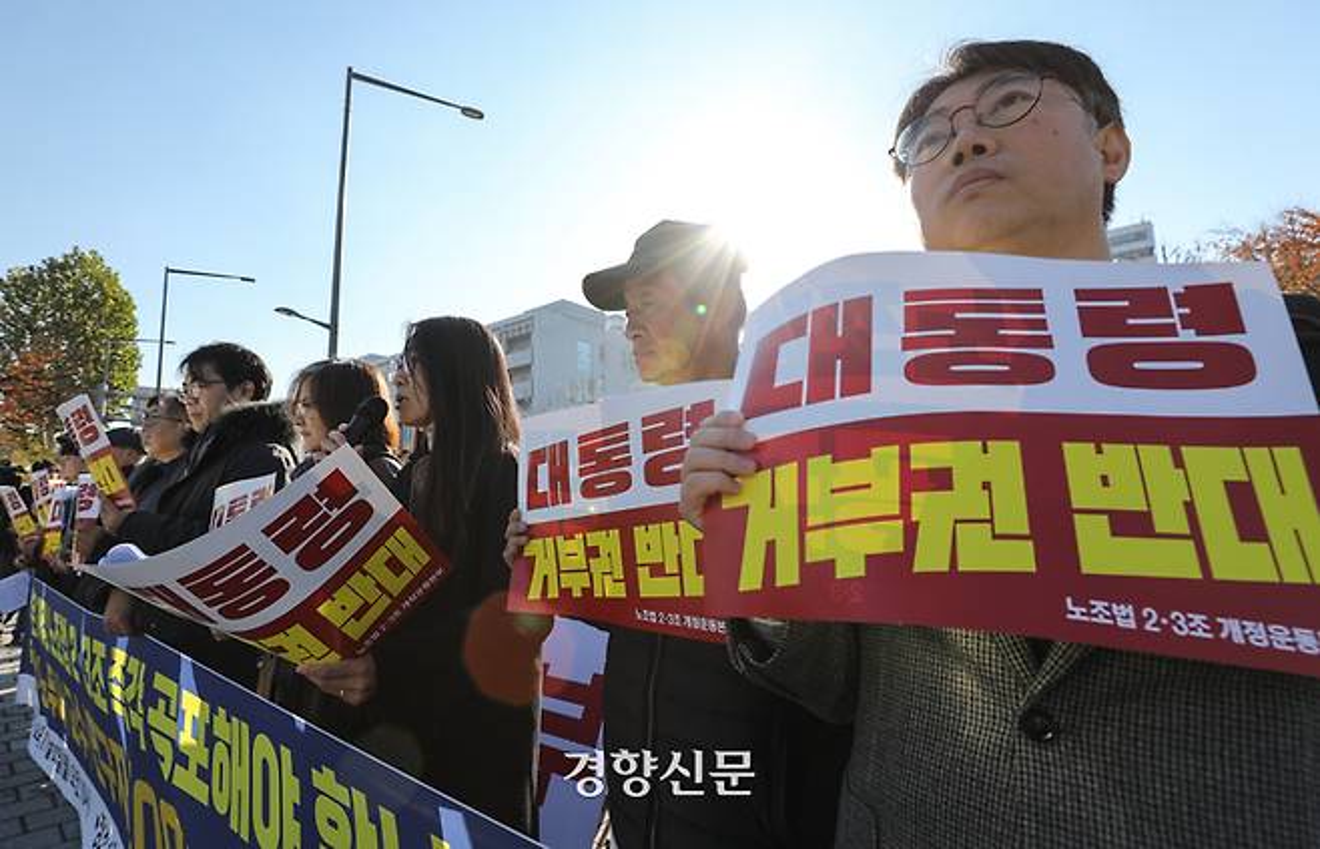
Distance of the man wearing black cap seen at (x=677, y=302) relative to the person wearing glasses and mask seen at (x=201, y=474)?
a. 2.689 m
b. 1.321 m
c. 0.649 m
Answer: b
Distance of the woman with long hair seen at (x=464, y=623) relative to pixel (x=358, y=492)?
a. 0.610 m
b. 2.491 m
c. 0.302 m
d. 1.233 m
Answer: c
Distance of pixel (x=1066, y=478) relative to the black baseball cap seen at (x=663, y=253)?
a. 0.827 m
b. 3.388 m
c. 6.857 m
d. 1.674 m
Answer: a
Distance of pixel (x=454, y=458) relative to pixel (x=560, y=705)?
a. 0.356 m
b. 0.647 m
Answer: b
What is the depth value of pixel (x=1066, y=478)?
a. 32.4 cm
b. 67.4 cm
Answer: b
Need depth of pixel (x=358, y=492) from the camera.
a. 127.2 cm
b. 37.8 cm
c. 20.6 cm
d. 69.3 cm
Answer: a
